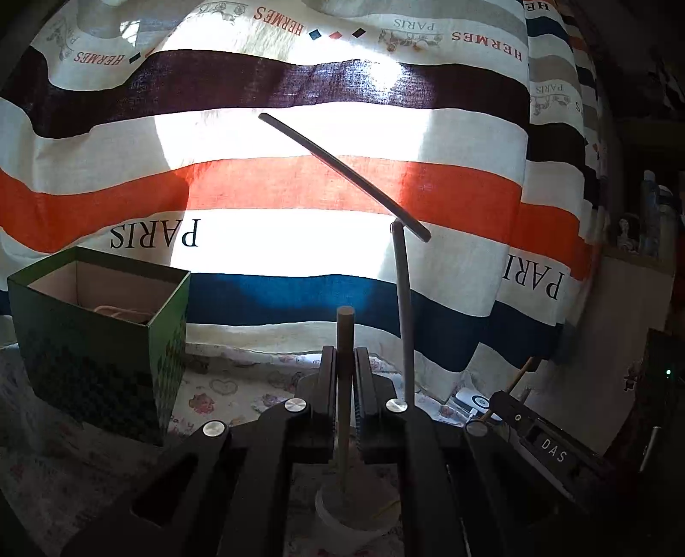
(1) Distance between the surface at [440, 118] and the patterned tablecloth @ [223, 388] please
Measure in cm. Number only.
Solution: 39.6
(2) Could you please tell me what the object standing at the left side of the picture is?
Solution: An open box
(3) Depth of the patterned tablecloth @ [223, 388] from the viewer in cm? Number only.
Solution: 28.2
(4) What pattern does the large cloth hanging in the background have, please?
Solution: Wide stripes with printed lettering
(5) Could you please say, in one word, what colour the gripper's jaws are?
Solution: Black
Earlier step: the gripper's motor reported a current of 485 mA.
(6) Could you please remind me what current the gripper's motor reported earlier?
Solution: 485 mA
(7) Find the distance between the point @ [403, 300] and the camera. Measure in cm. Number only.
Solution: 26.1
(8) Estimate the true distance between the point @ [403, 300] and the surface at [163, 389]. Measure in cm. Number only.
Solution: 24.5
